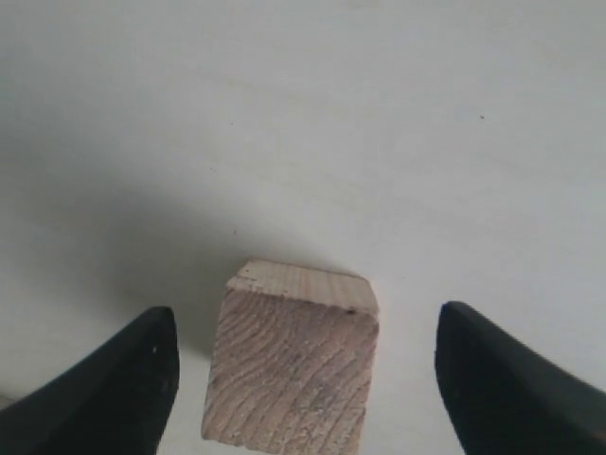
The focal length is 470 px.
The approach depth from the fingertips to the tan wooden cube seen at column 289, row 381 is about 0.019 meters.
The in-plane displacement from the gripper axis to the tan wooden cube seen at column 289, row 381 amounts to 0.005 meters to the left and 0.030 meters down.
